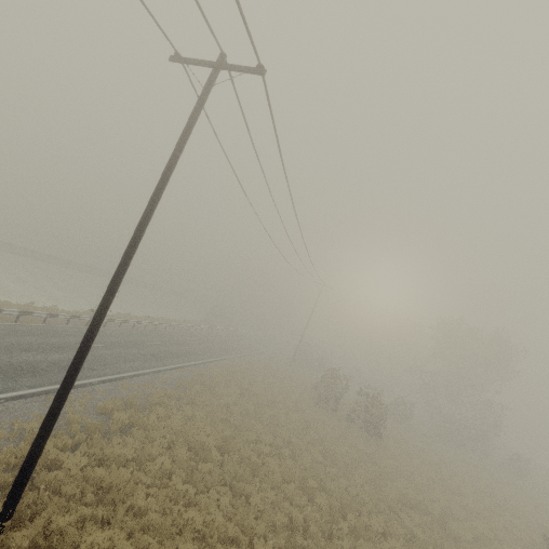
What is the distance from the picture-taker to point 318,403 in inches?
1279

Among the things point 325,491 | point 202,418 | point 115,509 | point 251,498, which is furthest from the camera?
point 202,418

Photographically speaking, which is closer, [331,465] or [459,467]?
[331,465]

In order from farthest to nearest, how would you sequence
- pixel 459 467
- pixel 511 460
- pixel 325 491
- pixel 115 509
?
pixel 511 460 > pixel 459 467 > pixel 325 491 > pixel 115 509

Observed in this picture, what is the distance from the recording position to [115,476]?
1017 cm

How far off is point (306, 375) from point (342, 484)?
91.2 ft

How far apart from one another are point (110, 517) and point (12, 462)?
123 inches

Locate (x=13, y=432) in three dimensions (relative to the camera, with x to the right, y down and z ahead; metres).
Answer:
(-8.20, 4.93, 10.80)

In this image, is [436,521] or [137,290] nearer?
[436,521]

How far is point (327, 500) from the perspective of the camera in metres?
15.2

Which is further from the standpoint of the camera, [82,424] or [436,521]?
[436,521]

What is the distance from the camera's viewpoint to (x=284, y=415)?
24.2 metres

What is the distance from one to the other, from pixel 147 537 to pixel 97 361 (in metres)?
12.4

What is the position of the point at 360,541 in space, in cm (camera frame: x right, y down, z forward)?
(297, 941, 1328)

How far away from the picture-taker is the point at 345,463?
769 inches

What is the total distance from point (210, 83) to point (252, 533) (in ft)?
44.0

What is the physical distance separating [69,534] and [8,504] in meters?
1.49
